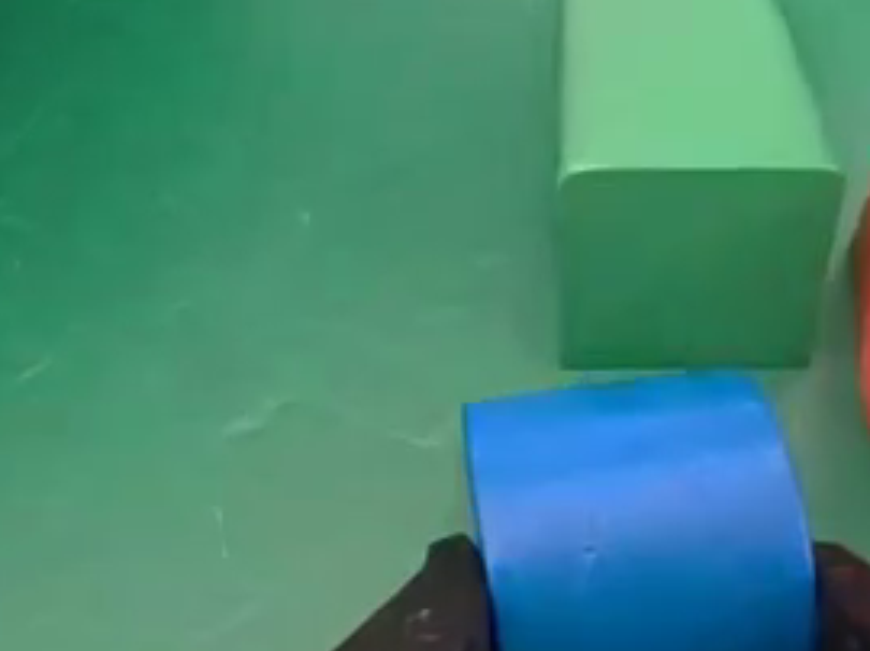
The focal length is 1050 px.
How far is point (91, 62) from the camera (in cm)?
15.4
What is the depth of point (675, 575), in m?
0.09
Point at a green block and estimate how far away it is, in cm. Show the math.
Location: (700, 175)
Endpoints: (562, 169), (836, 169)
Span in the image = 836 - 562 = 274 px
Actual span ≈ 2.8 cm
Distance = focal length * actual span / span in the image = 1050 * 2.8 / 274 = 10.7 cm
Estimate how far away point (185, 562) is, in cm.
12.2
